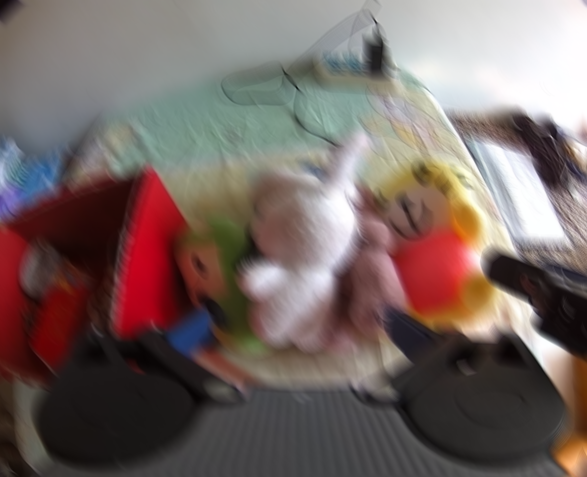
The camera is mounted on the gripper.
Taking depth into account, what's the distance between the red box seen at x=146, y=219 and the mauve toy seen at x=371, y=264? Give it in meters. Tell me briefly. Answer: Just about 0.182 meters.
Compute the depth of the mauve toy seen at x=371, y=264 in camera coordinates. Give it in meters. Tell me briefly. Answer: 0.206 meters or so.
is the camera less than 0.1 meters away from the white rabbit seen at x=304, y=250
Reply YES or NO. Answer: NO
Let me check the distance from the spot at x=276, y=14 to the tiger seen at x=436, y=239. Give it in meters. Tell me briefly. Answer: Roughly 0.511 meters.
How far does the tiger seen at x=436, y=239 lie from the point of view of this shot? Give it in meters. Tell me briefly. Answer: 0.218 meters or so.
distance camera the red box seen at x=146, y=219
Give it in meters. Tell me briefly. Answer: 0.193 meters from the camera.
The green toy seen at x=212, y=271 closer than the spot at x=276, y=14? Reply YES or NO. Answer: YES
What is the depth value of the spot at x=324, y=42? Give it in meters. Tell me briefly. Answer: 0.460 meters.
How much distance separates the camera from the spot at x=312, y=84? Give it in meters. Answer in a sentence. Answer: Its depth is about 0.481 meters.
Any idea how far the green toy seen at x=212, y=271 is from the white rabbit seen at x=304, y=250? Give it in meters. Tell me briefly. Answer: Straight line: 0.082 meters.
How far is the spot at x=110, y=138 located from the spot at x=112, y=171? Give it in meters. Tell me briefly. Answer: About 0.133 meters apart.
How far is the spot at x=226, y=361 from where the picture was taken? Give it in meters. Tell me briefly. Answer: 0.245 meters or so.
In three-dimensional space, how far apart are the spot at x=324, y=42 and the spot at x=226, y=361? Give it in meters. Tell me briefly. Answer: Looks like 0.595 meters.
